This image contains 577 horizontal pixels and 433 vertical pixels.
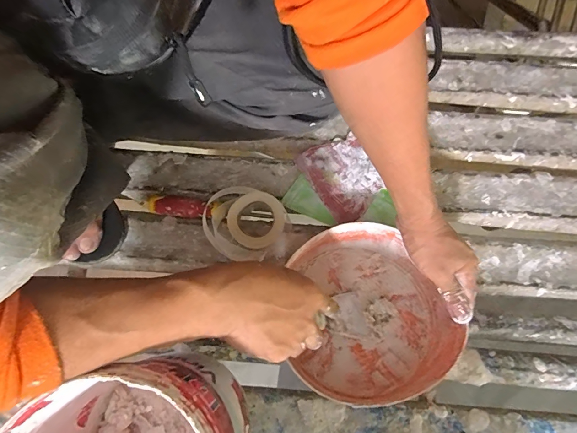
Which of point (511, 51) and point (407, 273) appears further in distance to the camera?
point (511, 51)

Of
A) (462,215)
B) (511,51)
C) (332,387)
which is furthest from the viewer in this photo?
(511,51)

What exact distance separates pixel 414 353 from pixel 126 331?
0.330 metres

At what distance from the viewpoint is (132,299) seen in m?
0.262

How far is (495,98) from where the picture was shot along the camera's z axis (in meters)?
0.556

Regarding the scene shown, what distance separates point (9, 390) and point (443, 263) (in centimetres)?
38.1

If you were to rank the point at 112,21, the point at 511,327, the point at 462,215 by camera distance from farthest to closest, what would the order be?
the point at 462,215 → the point at 511,327 → the point at 112,21

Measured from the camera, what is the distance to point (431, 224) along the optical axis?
0.376 metres

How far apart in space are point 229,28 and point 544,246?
0.505 metres

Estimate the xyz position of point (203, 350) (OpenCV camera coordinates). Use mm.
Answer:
(-105, 165, 434)

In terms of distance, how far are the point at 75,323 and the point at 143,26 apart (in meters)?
0.195

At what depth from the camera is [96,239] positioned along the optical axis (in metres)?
0.473

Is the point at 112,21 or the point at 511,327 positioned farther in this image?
the point at 511,327

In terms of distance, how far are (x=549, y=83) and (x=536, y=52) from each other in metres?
0.070

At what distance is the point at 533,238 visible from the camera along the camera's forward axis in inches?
20.06

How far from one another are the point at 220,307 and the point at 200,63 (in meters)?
0.271

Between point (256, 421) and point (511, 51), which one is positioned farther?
point (511, 51)

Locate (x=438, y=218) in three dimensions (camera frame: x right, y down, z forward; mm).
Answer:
(162, 2, 384)

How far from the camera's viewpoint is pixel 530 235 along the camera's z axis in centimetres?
51.0

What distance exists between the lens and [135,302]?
262 mm

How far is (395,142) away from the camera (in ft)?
1.078

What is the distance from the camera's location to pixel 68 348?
0.774ft

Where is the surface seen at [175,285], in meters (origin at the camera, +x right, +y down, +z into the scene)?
(-0.089, 0.054, 0.276)
